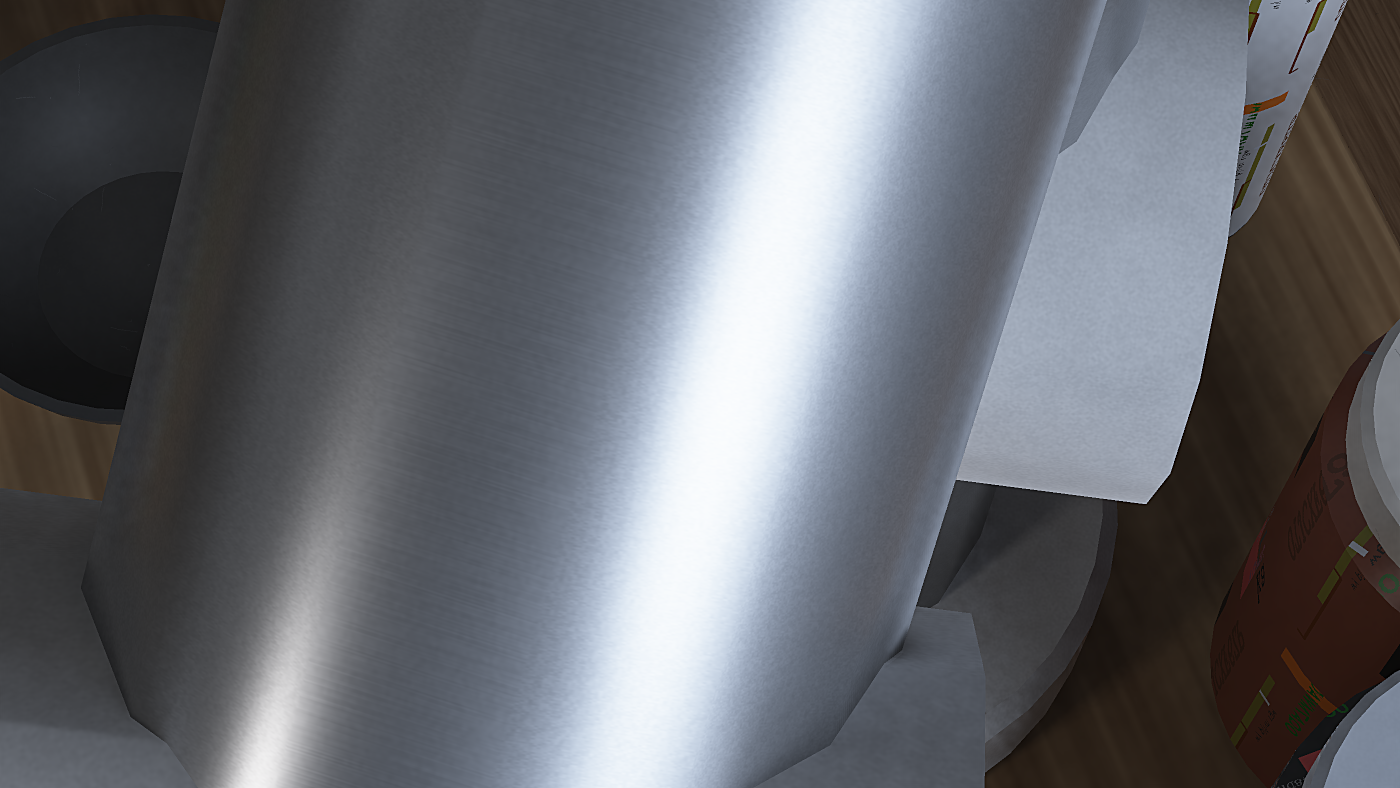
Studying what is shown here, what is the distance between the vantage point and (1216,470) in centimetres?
69.3

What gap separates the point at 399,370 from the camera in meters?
0.262

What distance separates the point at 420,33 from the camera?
25.9 cm

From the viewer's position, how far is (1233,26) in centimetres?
48.3

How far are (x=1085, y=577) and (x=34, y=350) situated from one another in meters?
0.244

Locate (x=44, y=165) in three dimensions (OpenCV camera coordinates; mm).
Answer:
(-155, -54, 701)

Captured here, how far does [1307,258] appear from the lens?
0.721 metres

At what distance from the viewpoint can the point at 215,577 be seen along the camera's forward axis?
275 millimetres

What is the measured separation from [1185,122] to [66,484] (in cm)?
30.6

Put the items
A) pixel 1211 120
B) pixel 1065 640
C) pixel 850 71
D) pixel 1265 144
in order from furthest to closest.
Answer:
pixel 1265 144 > pixel 1065 640 > pixel 1211 120 > pixel 850 71

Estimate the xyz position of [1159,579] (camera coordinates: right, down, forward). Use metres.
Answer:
(0.105, 0.042, 0.680)

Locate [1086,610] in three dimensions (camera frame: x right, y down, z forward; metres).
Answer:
(0.083, 0.047, 0.639)

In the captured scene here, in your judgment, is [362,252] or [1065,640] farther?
[1065,640]

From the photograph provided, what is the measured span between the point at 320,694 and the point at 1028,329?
0.235m

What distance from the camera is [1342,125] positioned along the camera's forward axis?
1624 mm

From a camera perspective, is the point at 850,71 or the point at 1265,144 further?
the point at 1265,144

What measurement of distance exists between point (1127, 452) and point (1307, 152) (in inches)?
10.05

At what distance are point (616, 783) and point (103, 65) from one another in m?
0.461

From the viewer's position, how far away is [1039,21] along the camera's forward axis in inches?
10.61

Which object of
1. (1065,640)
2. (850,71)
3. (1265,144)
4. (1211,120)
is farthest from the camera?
(1265,144)

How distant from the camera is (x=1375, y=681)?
0.584 m

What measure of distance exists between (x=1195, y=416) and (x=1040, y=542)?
75mm

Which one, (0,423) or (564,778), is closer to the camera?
(564,778)
